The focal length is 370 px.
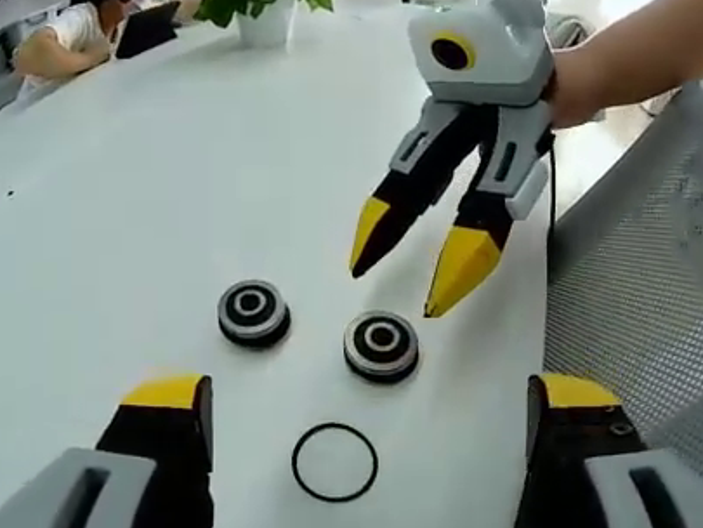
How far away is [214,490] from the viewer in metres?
0.15

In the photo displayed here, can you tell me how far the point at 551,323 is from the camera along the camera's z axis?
0.26 metres

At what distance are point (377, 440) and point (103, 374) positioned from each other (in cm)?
17.5

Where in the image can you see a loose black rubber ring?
(335, 431)

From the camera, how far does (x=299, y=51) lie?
27.12 inches

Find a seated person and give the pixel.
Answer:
(98, 18)

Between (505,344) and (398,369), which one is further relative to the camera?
(505,344)

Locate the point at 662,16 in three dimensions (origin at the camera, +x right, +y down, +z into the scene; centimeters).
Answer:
(24.5, -18.8, 16.0)

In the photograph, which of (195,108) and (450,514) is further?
(195,108)

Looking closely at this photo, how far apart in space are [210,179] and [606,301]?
1.189 ft

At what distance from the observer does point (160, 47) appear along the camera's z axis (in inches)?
31.50

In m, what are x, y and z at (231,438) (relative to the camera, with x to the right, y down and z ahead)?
(-0.066, 0.096, 0.177)

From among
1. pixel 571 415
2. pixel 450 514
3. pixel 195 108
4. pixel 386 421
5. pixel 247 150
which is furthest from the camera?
pixel 195 108

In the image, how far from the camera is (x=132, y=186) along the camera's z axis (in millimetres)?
333

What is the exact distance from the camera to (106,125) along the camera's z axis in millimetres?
443

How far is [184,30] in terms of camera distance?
3.204ft

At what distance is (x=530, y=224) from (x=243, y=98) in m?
0.43

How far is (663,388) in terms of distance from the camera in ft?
0.48

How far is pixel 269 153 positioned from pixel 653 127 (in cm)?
37.4
